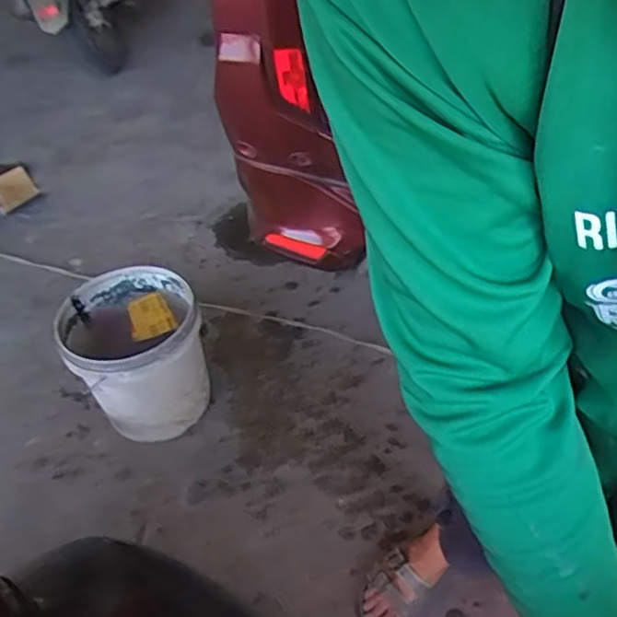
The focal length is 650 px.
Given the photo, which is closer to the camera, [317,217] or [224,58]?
[224,58]

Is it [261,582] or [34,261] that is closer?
[261,582]

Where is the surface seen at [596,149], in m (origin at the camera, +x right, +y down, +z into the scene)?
(0.102, -0.056, 0.231)

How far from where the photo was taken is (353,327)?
169.2 centimetres

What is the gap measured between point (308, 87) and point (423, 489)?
829 millimetres

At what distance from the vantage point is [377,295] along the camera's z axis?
0.363m

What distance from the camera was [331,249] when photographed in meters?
1.238

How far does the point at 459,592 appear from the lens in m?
1.205

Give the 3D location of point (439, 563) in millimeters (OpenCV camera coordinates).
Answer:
(240, 466, 1197)

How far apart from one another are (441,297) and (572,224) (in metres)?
0.073

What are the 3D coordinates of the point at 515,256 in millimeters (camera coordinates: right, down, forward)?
(95, -24, 300)

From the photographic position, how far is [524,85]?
226 mm

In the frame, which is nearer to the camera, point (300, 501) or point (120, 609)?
point (120, 609)

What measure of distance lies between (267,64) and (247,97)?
0.073 m

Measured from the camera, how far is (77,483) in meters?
1.460

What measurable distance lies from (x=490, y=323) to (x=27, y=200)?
227.6 centimetres

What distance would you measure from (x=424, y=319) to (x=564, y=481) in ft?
0.414

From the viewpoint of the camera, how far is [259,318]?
178.8 centimetres

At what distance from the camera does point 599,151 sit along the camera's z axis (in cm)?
23.1

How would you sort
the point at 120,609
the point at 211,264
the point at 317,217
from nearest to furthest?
the point at 120,609, the point at 317,217, the point at 211,264

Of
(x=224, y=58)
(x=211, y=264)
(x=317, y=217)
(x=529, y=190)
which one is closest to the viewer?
(x=529, y=190)

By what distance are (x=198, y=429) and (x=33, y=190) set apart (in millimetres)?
1255

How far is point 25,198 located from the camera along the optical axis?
7.519ft
